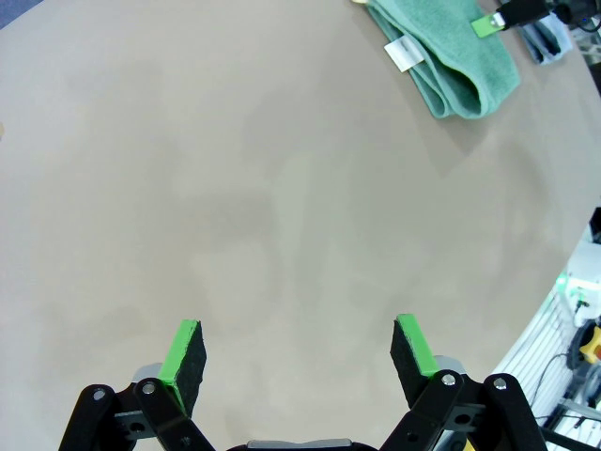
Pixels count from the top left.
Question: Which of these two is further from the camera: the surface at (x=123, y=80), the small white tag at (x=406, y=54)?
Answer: the small white tag at (x=406, y=54)

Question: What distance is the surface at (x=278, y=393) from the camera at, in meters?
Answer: 0.261 meters

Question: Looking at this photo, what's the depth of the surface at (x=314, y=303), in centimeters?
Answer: 27.2 centimeters

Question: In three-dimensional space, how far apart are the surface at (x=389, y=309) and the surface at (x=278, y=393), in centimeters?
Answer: 12.2 centimeters

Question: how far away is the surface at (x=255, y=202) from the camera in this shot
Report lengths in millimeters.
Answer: 257 millimeters

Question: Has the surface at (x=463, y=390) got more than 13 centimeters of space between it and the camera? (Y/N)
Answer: N

